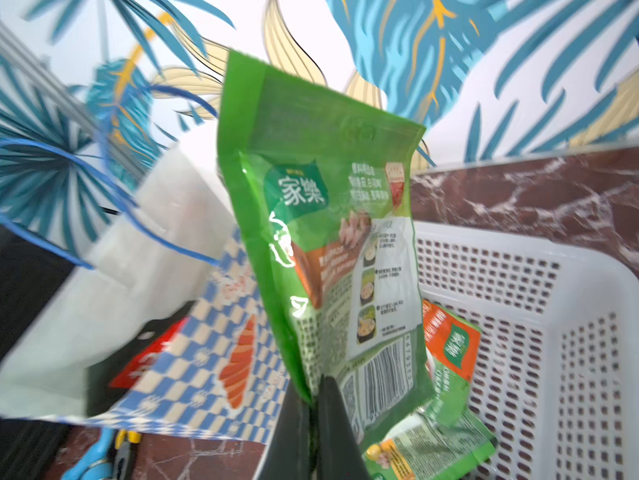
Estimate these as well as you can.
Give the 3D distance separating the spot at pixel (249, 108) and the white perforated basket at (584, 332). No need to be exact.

Approximately 35 centimetres.

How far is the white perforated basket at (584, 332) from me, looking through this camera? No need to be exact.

Approximately 27 centimetres.

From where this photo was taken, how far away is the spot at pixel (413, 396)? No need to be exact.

Approximately 15 centimetres.

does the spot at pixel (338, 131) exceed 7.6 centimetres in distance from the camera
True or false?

True.

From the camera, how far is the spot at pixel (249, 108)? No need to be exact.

Approximately 8 centimetres.

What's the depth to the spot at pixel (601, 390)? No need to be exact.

Approximately 23 centimetres.

